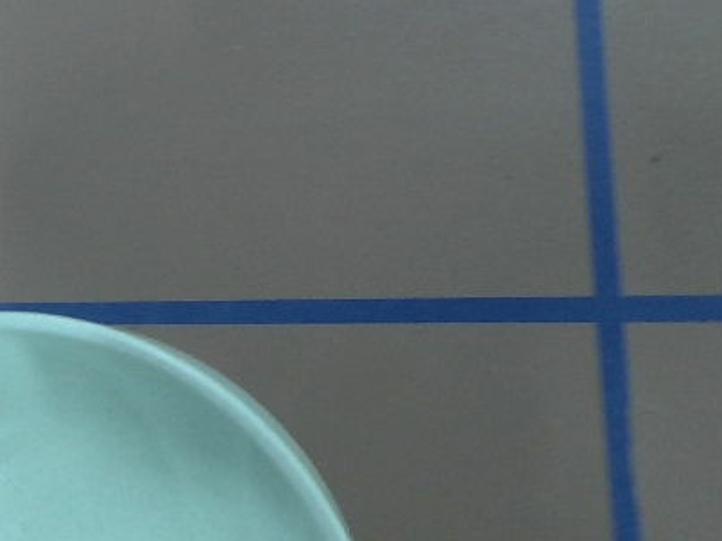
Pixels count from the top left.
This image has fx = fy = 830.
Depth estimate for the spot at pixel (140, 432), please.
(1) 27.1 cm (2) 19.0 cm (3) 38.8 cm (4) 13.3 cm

2

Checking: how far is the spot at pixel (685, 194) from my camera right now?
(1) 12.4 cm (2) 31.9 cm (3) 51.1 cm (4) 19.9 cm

2

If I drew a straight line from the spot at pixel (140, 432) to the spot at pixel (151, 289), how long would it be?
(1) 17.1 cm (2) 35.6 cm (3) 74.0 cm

1

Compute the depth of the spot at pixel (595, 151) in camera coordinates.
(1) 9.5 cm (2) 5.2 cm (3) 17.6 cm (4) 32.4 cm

4

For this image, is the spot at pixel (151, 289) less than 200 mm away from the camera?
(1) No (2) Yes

1

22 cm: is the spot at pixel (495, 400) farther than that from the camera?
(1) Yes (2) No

1

